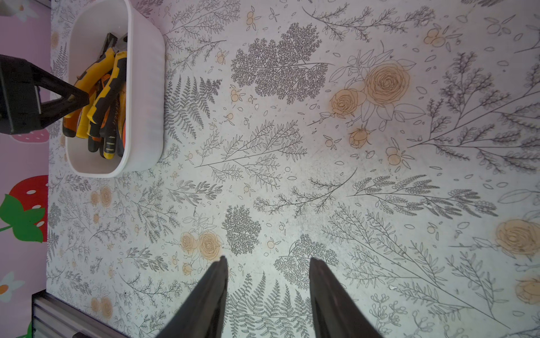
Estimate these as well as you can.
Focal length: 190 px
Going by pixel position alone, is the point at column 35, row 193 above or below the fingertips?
Above.
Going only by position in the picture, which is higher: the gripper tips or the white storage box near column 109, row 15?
The white storage box near column 109, row 15.
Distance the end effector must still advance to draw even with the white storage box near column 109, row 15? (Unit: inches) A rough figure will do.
12 inches.
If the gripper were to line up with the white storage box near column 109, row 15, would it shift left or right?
Left.
